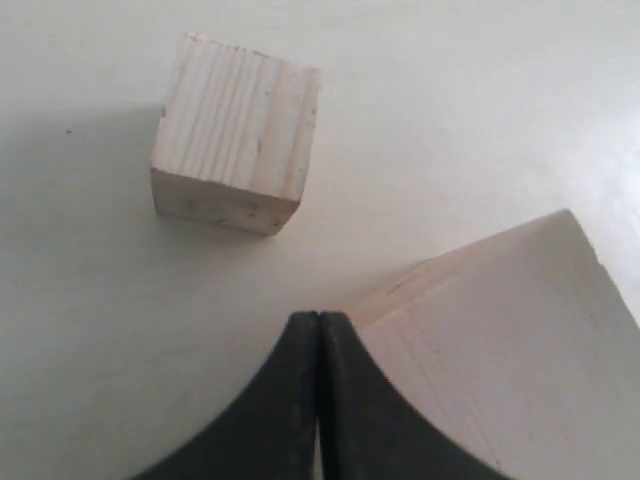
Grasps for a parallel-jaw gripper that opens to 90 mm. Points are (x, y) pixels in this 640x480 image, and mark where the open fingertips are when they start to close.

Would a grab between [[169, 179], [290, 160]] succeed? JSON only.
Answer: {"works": false, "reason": "too_narrow"}

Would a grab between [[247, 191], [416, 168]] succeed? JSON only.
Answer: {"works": false, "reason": "finger_hits_object"}

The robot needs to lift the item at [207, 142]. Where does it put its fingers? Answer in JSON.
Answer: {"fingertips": [[135, 128], [321, 173]]}

